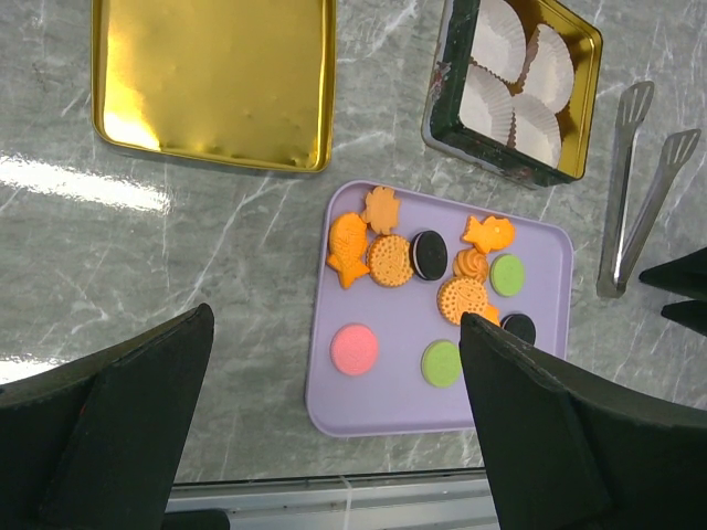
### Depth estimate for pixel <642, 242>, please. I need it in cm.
57.0 centimeters

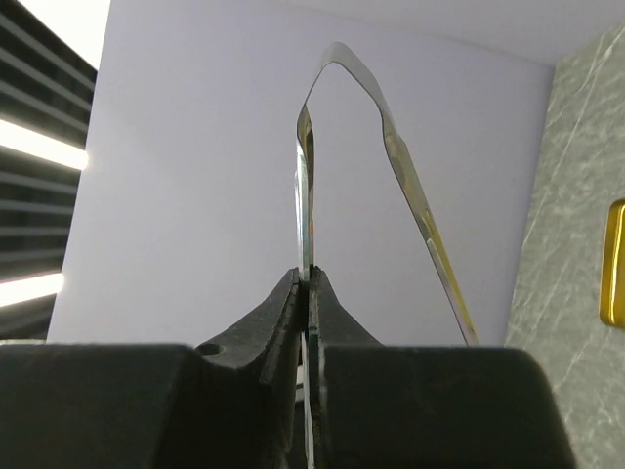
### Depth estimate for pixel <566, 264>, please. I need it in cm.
61.5 centimeters

